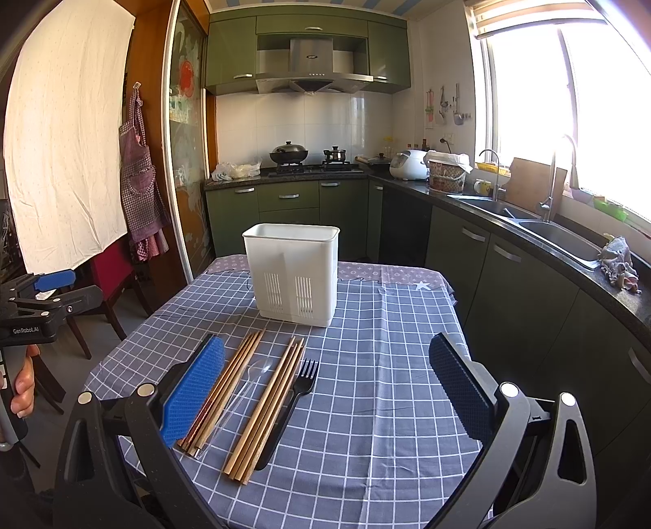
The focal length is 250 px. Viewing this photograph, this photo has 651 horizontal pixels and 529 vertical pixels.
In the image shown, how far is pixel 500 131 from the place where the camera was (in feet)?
3.819

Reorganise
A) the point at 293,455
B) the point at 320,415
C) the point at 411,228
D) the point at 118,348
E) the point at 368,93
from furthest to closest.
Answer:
the point at 368,93, the point at 411,228, the point at 118,348, the point at 320,415, the point at 293,455

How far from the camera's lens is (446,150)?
158.6 cm

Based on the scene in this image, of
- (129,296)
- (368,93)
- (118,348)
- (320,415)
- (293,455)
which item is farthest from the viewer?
(368,93)

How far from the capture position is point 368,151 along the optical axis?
89.29 inches

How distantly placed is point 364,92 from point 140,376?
264.3 centimetres

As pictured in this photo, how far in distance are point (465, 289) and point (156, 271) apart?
1.723 m

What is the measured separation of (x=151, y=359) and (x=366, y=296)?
42.0 centimetres

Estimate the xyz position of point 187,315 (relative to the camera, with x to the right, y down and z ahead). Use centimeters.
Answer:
(-27.0, 9.3, 44.1)

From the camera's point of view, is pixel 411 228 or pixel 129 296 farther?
pixel 129 296

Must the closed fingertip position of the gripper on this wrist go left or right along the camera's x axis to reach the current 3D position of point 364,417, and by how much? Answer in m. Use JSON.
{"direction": "right", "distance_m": 0.048}

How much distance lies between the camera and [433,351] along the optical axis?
0.104 m

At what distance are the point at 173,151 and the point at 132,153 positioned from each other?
0.846 feet

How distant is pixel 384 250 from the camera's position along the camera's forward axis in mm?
1767

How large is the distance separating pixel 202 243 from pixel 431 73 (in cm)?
228.8

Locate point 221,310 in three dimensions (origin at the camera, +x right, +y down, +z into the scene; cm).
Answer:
(-19.9, 8.2, 45.8)

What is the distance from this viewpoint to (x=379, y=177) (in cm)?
166.2

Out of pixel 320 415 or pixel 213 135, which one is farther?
pixel 213 135

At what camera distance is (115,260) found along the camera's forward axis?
1073 millimetres

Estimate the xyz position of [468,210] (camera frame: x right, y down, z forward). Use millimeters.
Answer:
(570, -229, 852)

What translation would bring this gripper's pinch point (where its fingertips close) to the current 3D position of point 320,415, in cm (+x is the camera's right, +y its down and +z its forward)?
(-0.5, 14.0, 13.6)

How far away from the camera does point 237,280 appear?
56.6 centimetres

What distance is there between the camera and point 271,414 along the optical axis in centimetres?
26.3

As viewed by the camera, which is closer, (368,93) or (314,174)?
(314,174)

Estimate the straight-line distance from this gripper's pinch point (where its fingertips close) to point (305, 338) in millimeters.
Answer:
275

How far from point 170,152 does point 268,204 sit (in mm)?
892

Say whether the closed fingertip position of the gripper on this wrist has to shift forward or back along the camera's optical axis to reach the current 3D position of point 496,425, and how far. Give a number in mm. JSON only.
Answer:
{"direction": "back", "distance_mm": 76}
